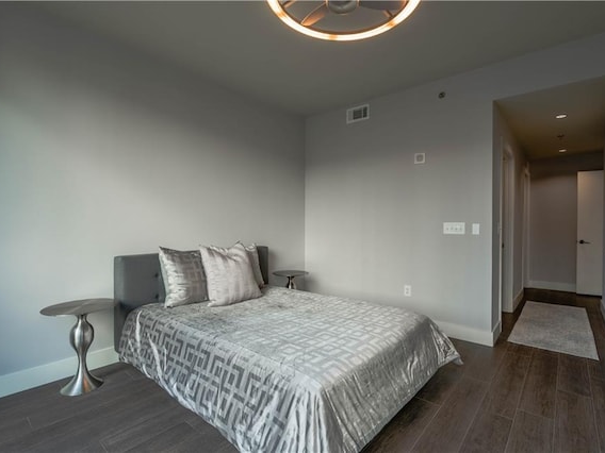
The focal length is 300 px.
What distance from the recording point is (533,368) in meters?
2.47

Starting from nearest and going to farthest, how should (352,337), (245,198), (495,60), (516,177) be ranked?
(352,337) < (495,60) < (245,198) < (516,177)

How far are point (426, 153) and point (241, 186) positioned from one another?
2.22 meters

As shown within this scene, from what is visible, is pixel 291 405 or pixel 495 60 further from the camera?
pixel 495 60

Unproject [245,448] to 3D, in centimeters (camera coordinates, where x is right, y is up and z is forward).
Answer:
(-27, -107, 146)

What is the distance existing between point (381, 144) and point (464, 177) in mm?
1094

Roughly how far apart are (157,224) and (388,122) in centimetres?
288

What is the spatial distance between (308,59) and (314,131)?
1.63 m

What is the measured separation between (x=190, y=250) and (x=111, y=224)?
771 mm

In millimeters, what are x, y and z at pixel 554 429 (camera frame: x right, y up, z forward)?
(1483, -1195, 1729)

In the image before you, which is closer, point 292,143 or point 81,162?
point 81,162

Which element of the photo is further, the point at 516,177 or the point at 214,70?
the point at 516,177

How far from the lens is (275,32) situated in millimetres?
2517

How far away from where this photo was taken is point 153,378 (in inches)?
87.1

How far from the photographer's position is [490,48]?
267cm

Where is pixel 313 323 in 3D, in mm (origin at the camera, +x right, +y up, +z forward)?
(79, -662, 2047)

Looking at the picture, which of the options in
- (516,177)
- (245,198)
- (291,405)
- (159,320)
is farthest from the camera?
(516,177)

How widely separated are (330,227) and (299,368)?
2.97 m

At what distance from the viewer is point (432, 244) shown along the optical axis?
3.36m

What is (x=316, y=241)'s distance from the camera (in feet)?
14.6

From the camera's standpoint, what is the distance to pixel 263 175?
401 cm

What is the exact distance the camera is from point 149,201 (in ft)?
9.61

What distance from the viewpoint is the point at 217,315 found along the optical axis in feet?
7.62
